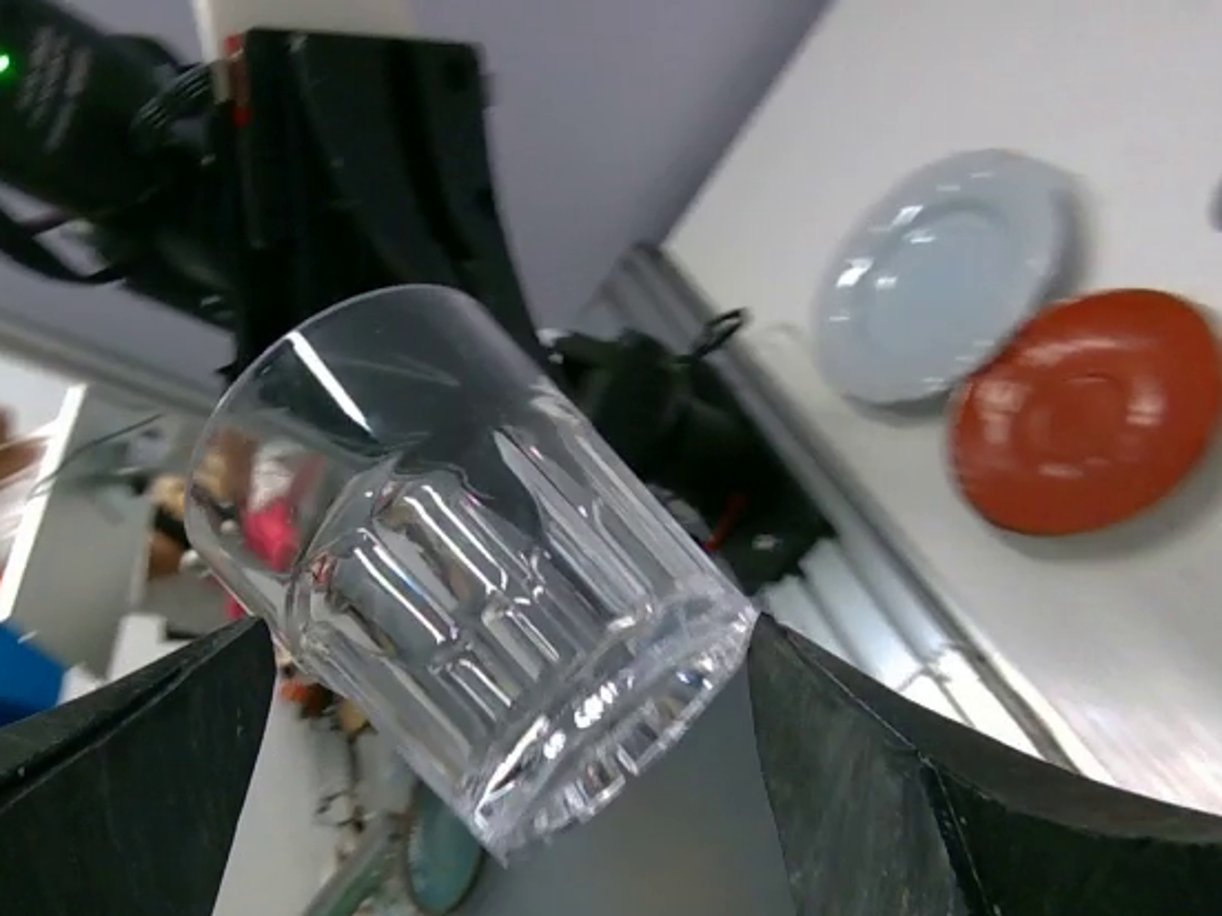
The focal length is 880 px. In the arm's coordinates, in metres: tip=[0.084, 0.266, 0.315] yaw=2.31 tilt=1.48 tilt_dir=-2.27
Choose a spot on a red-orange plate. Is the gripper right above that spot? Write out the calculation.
Red-orange plate: pixel (1094, 409)
Spot straight below the gripper: (507, 635)
Gap right in the image ≈ 0.003 m
Gap up in the image ≈ 0.181 m
Image right, in the arm's axes = (cos(yaw), sin(yaw)) = (cos(2.31), sin(2.31)) = (-0.674, 0.739)
Image up, in the arm's axes = (-sin(yaw), cos(yaw)) = (-0.739, -0.674)
Move = gap right * image right + gap up * image up = 0.003 * (-0.674, 0.739) + 0.181 * (-0.739, -0.674) = (-0.136, -0.120) m
Goal = tip + move = (0.084, 0.266) + (-0.136, -0.120) = (-0.052, 0.146) m
Length of the move = sqrt((-0.136)^2 + (-0.120)^2) = 0.181 m
Lined up (within 0.02 m)? 0.181 >= 0.02, so no
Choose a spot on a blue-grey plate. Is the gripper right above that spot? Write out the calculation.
Blue-grey plate: pixel (956, 256)
Spot straight below the gripper: (507, 635)
Gap right in the image ≈ -0.034 m, ignoring height (the point only appears right of the landing spot because of the viewpoint)
Gap up in the image ≈ 0.317 m
Image right, in the arm's axes = (cos(yaw), sin(yaw)) = (cos(2.31), sin(2.31)) = (-0.674, 0.739)
Image up, in the arm's axes = (-sin(yaw), cos(yaw)) = (-0.739, -0.674)
Move = gap right * image right + gap up * image up = -0.034 * (-0.674, 0.739) + 0.317 * (-0.739, -0.674) = (-0.211, -0.239) m
Goal = tip + move = (0.084, 0.266) + (-0.211, -0.239) = (-0.127, 0.027) m
Length of the move = sqrt((-0.211)^2 + (-0.239)^2) = 0.319 m
Lined up (within 0.02 m)? 0.319 >= 0.02, so no
